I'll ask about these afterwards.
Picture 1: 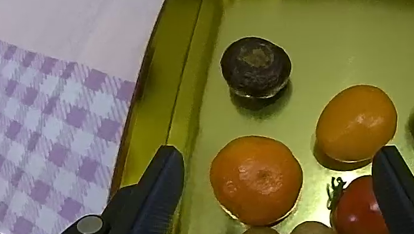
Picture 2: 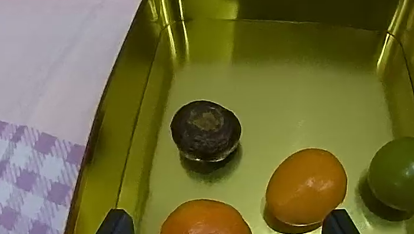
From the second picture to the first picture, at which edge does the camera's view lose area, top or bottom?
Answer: Top
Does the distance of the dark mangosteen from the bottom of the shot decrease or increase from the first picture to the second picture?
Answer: Decrease
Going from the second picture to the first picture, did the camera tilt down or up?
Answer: Down
